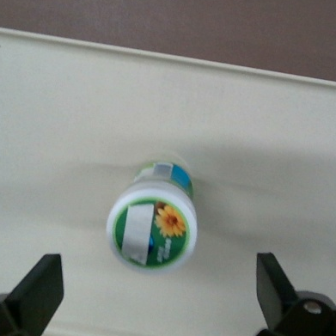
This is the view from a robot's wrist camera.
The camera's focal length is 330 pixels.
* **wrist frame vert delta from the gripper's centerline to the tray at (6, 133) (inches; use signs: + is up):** 1.8
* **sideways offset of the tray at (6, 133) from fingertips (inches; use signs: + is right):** -5.4
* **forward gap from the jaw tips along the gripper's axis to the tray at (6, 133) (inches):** 4.9
